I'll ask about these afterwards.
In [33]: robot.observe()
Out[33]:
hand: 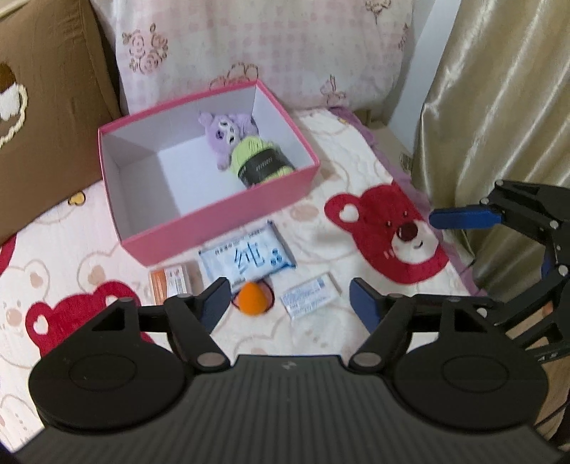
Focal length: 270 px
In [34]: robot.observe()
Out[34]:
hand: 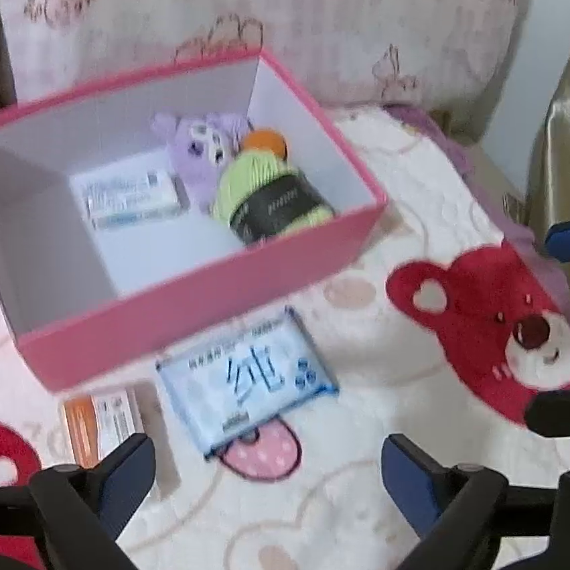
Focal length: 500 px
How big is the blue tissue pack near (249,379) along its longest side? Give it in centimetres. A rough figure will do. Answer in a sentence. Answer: The span of the blue tissue pack near (249,379) along its longest direction is 13 cm.
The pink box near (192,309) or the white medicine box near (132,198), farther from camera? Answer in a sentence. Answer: Of the pink box near (192,309) and the white medicine box near (132,198), the camera is farther from the white medicine box.
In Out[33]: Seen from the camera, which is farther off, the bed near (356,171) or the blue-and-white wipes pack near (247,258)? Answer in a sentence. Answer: In terms of distance to the camera, between the bed near (356,171) and the blue-and-white wipes pack near (247,258) the larger belongs to the bed.
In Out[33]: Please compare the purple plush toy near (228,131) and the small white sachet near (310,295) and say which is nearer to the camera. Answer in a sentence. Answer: Between the purple plush toy near (228,131) and the small white sachet near (310,295), the lens is nearest to the small white sachet.
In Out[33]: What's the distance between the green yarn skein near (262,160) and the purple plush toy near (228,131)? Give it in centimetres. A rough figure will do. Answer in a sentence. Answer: The distance from the green yarn skein near (262,160) to the purple plush toy near (228,131) is 11 cm.
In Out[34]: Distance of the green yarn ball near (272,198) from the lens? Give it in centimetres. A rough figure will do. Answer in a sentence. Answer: The camera depth at the green yarn ball near (272,198) is 40 cm.
